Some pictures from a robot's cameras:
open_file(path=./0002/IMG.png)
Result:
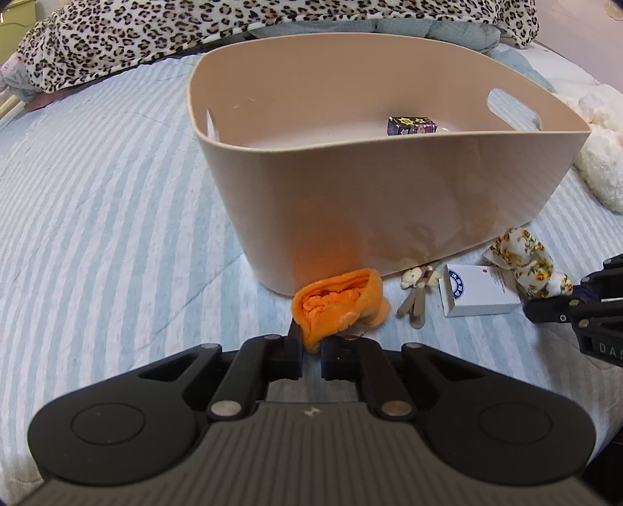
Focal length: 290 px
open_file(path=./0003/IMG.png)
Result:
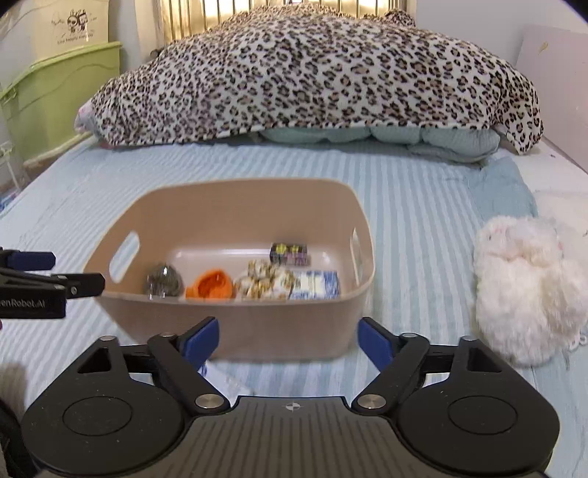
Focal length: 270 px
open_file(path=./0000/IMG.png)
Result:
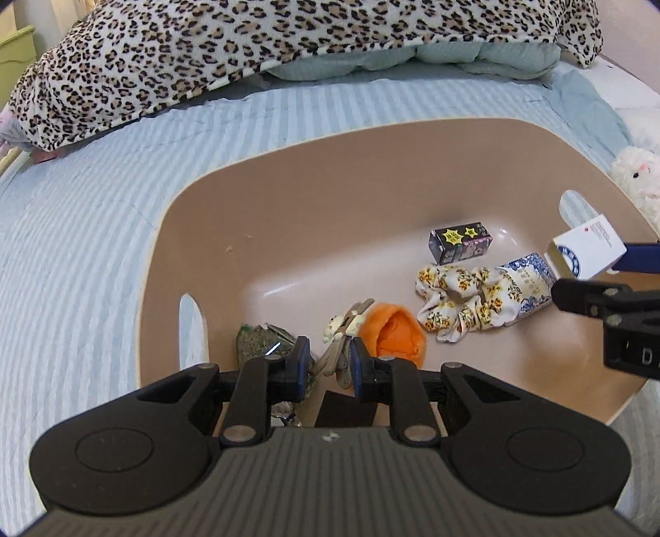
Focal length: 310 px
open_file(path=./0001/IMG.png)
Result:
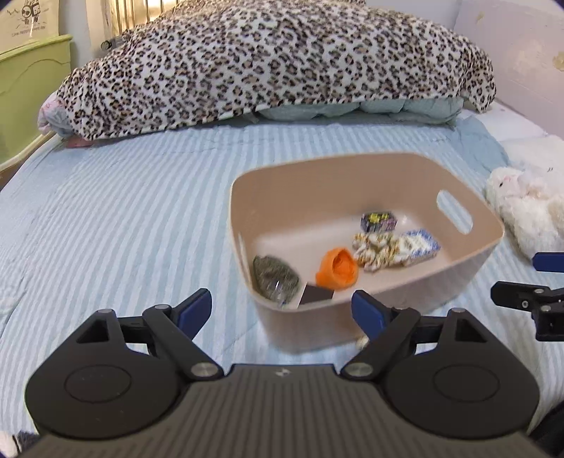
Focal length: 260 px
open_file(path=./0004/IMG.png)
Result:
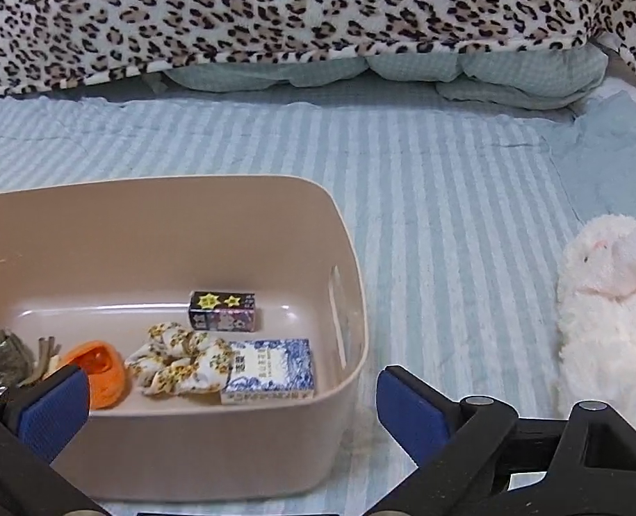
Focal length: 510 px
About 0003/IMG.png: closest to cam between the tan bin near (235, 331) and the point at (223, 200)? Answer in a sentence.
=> Between the tan bin near (235, 331) and the point at (223, 200), the one closer to the camera is the tan bin near (235, 331).
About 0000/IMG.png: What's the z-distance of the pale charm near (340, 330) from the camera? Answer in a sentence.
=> From the lens, the pale charm near (340, 330) is about 16 centimeters away.
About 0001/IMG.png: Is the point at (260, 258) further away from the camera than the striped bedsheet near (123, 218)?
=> nope
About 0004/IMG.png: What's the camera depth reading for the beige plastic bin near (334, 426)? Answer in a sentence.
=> Seen from the camera, the beige plastic bin near (334, 426) lies at a depth of 25 centimeters.
